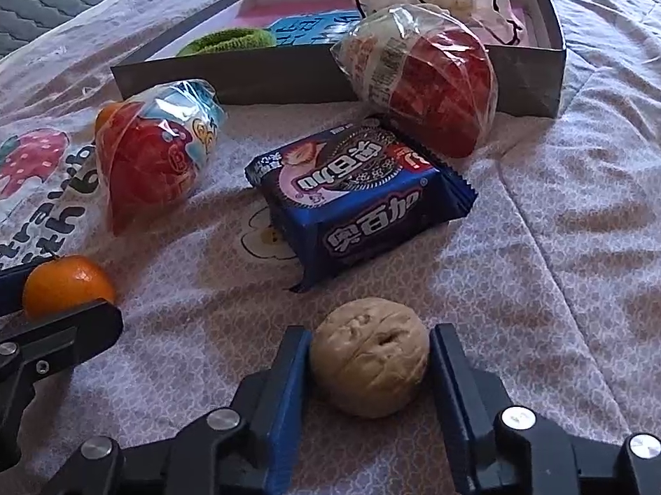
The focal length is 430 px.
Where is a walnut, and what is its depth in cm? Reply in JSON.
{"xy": [370, 357], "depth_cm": 10.3}
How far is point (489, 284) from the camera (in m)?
0.137
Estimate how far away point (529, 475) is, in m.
0.061
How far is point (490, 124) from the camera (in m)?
0.178
